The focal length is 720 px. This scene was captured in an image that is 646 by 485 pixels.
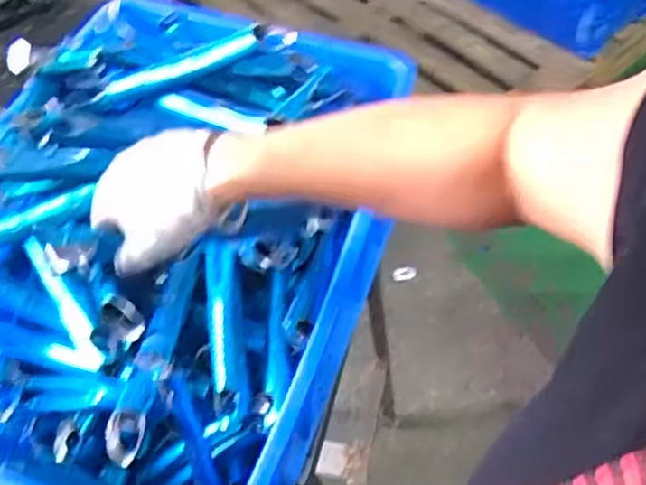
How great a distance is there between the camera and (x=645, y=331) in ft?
0.67

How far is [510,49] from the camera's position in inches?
73.27

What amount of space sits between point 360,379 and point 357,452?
0.41 metres

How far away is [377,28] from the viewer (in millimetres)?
1966

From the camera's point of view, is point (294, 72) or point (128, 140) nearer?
point (128, 140)

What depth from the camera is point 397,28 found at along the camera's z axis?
195.7 cm

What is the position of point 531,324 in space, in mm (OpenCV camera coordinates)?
(442, 175, 1508)

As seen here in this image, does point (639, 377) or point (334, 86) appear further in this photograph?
point (334, 86)

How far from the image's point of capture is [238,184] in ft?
1.40

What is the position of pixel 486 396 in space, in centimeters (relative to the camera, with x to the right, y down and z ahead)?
(32.3, 30.5, 139.9)

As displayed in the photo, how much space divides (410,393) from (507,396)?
0.643 feet

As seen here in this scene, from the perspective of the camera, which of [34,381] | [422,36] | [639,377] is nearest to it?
[639,377]

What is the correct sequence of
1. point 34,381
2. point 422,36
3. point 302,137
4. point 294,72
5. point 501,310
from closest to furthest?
point 302,137 < point 34,381 < point 294,72 < point 501,310 < point 422,36

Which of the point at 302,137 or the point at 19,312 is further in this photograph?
the point at 19,312

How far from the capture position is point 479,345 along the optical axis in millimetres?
1528

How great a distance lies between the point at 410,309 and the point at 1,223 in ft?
3.41

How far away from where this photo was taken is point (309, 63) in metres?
0.72

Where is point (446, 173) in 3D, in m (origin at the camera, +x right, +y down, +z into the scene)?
(0.071, -0.039, 0.415)

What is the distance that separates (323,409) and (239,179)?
14.64 inches

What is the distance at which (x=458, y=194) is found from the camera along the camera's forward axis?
0.42m

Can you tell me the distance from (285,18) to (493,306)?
97.8 centimetres

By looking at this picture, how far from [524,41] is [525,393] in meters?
0.92

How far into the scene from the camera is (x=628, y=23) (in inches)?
72.56
